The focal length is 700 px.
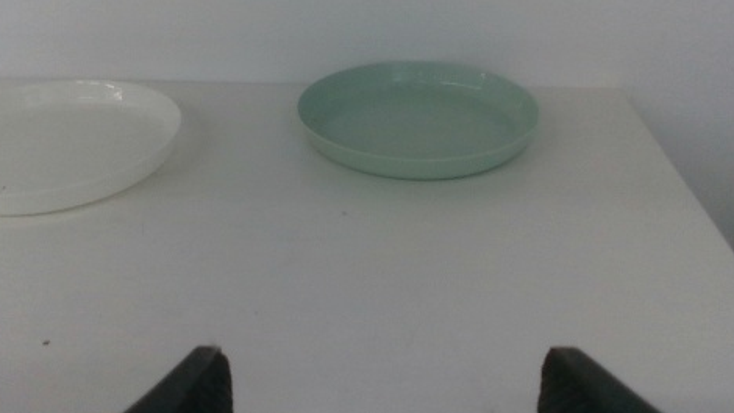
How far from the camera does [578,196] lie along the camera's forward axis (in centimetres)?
46.7

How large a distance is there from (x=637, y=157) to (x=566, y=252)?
0.148 meters

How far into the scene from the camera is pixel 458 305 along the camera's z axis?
368 mm

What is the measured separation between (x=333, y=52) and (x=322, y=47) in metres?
0.010

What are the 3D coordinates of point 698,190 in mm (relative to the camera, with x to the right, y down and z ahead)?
(313, -15, 683)

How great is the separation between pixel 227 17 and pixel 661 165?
36.4 cm

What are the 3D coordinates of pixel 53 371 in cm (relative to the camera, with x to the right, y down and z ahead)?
(-14.4, 7.6, 32.1)

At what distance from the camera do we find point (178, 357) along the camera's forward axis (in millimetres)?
331

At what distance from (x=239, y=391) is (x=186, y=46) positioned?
1.269 feet

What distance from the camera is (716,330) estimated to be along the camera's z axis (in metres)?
0.357

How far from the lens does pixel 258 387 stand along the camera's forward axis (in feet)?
1.036

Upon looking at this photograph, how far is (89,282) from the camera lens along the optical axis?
0.378 metres

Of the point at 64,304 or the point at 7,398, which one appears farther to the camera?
the point at 64,304

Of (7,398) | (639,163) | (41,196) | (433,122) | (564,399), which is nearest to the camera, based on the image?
(564,399)

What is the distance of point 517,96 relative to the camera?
0.564m

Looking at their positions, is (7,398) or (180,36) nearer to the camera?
(7,398)

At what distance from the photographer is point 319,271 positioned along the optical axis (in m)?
0.391

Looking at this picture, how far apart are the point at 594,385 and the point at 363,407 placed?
21.8 cm

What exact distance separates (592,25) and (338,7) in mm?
214

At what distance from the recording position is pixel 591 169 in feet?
1.641

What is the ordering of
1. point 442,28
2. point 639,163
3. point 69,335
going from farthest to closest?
point 442,28 → point 639,163 → point 69,335

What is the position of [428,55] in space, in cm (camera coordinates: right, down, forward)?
(5.3, -13.1, 61.6)

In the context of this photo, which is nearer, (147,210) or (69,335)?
(69,335)
